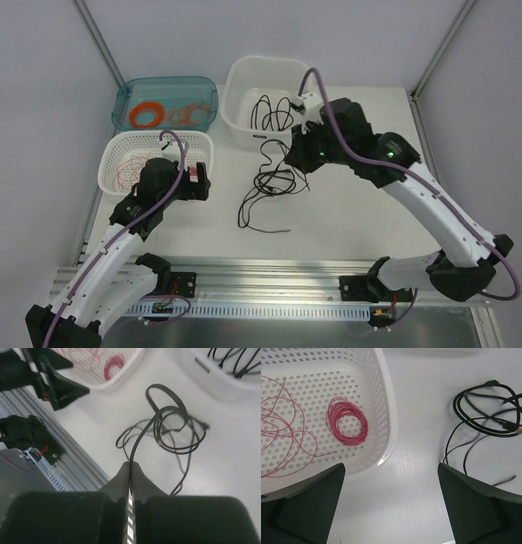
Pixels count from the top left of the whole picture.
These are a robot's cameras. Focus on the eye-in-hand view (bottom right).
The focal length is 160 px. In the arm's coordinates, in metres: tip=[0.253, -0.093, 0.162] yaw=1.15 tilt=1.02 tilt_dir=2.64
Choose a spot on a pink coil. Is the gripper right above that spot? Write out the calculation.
Pink coil: pixel (346, 421)
Going straight down, the gripper lands at: (381, 468)
Offset right in the picture ≈ -0.067 m
Offset up in the picture ≈ 0.085 m
Picture right, in the arm's axes = (cos(yaw), sin(yaw)) = (cos(1.15), sin(1.15)) = (0.408, 0.913)
Picture up, in the arm's axes = (-sin(yaw), cos(yaw)) = (-0.913, 0.408)
Move = offset right × picture right + offset up × picture up = -0.067 × (0.408, 0.913) + 0.085 × (-0.913, 0.408) = (-0.105, -0.026) m
New position = tip + move = (0.253, -0.093) + (-0.105, -0.026) = (0.148, -0.119) m
Length of the move = √((-0.105)² + (-0.026)²) = 0.108 m
Lined up (within 0.02 m)? 0.108 ≥ 0.02, so no
